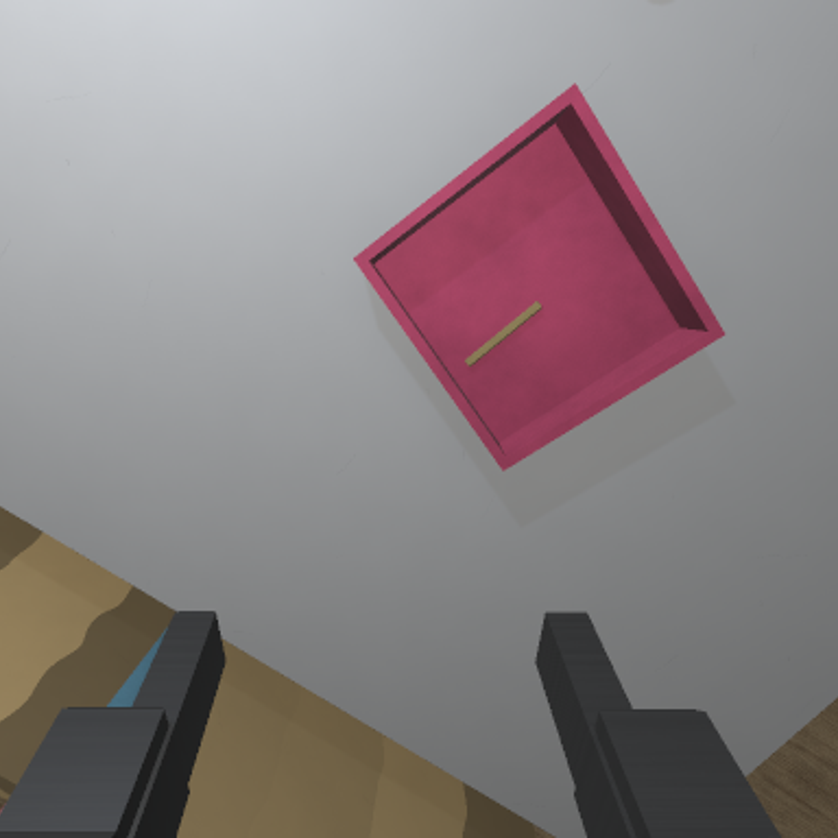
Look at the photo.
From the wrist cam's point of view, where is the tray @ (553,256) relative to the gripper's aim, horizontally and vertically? Slide 4.8 in to the right and 2.2 in up.
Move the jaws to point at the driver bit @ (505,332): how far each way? The offset is 3.6 in to the right and 0.2 in up.
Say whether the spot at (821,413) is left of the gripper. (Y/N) N
